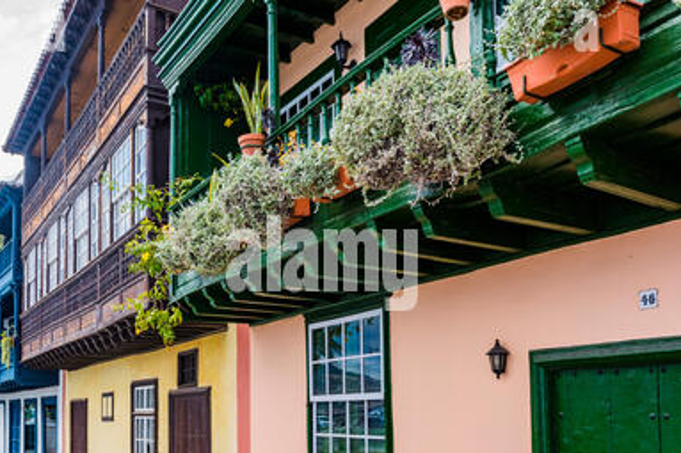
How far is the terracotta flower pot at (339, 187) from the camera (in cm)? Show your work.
Edge pixels: (346, 167), (316, 203)
True size ≈ 33.1 cm
Size in pixels = √((346 - 316)² + (203 - 167)²) = 47 px
Focal length ≈ 770 px
Depth = focal length · true size / size in pixels = 770 · 33.1 / 47 = 542.3 cm
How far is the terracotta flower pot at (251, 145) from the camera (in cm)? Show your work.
Edge pixels: (237, 141), (265, 141)
True size ≈ 24.3 cm
Size in pixels = 265 - 237 = 28 px
Depth = focal length · true size / size in pixels = 770 · 24.3 / 28 = 668.2 cm
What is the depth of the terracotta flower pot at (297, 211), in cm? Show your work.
Edge pixels: (303, 197), (289, 227)
True size ≈ 26.4 cm
Size in pixels = √((303 - 289)² + (227 - 197)²) = 33 px
Depth = focal length · true size / size in pixels = 770 · 26.4 / 33 = 616.0 cm
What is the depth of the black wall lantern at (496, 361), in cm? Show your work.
Edge pixels: (498, 338), (498, 379)
True size ≈ 29.9 cm
Size in pixels = 379 - 338 = 41 px
Depth = focal length · true size / size in pixels = 770 · 29.9 / 41 = 561.5 cm
